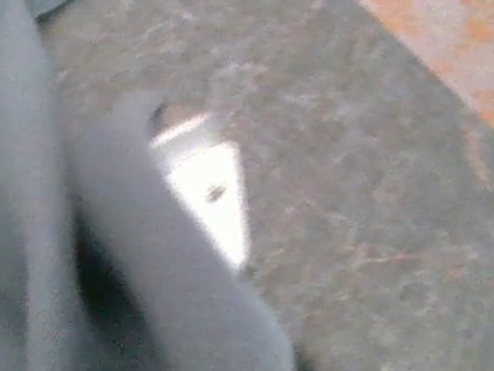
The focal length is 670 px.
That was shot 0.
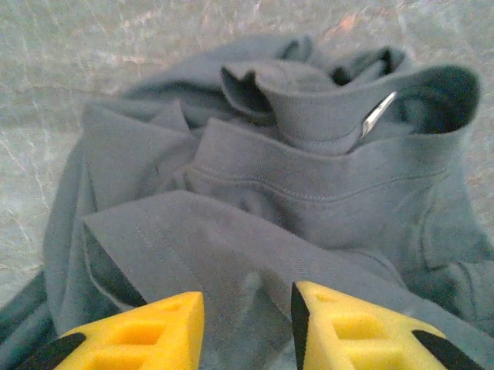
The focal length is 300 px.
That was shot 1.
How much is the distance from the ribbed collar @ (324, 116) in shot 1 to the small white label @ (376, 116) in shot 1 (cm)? 3.7 centimetres.
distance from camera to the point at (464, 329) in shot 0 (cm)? 49.7 centimetres.
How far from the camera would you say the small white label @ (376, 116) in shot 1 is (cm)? 15.7 centimetres.
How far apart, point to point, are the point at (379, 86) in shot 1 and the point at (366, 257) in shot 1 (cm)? 8.6 centimetres.
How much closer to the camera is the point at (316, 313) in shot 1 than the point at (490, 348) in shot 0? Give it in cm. 42.7 centimetres.
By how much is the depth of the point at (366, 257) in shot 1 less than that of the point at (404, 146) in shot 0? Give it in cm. 40.7 centimetres.
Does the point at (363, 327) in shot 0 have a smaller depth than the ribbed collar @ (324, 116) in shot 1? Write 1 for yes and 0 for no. 0
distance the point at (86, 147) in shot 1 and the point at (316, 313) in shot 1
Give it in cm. 14.0 centimetres.
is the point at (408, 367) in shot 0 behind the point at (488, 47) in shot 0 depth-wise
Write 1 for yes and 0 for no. 0
